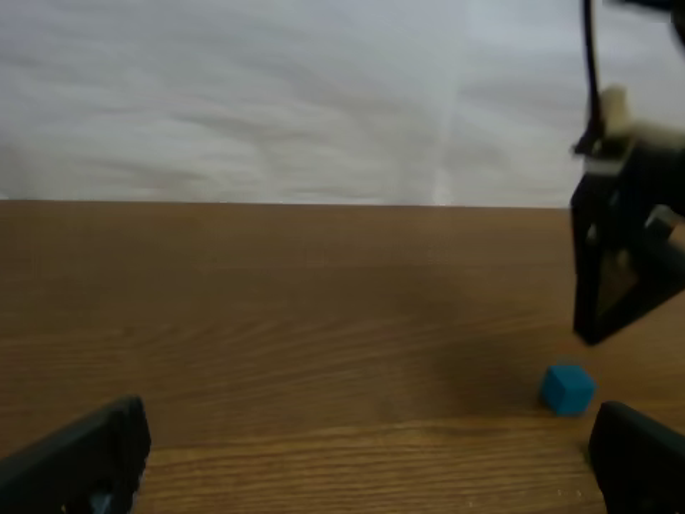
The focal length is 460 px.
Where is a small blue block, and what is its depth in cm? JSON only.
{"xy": [568, 386], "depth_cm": 34.0}
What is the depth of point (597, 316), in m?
0.246
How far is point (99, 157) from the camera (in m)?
0.566
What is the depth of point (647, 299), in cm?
21.8
